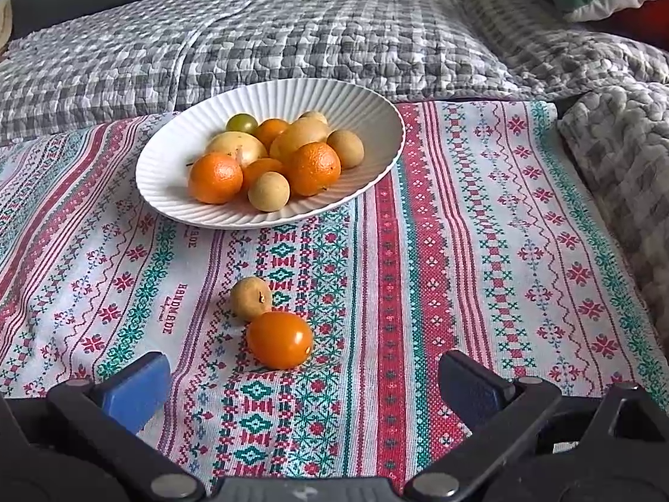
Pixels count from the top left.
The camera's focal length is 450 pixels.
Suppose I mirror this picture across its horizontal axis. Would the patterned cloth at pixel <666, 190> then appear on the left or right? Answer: Right
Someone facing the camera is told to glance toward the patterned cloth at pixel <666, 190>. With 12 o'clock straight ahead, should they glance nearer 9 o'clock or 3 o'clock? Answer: 9 o'clock
